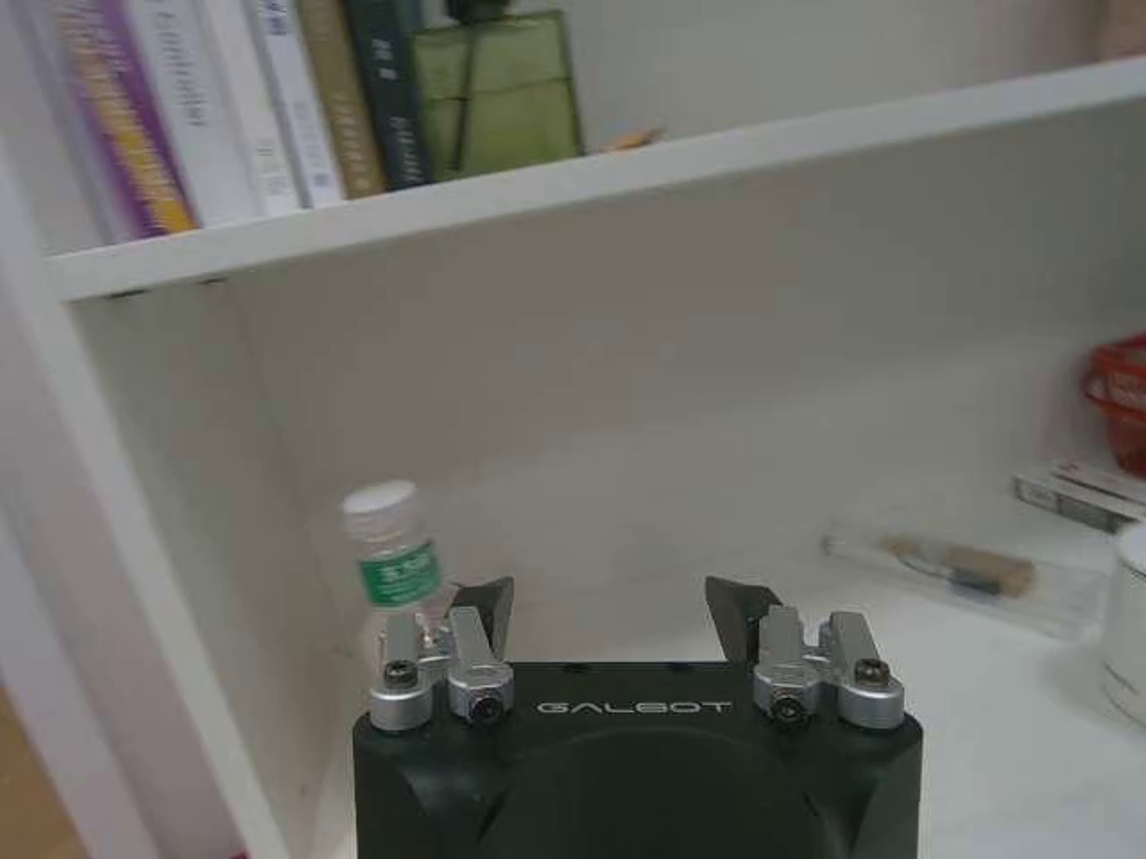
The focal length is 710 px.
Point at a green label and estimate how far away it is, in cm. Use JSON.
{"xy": [400, 580], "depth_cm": 36.5}
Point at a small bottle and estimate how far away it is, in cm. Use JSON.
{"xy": [384, 519], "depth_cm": 35.8}
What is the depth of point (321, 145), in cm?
33.6
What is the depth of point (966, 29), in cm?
57.0
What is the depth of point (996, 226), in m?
0.620
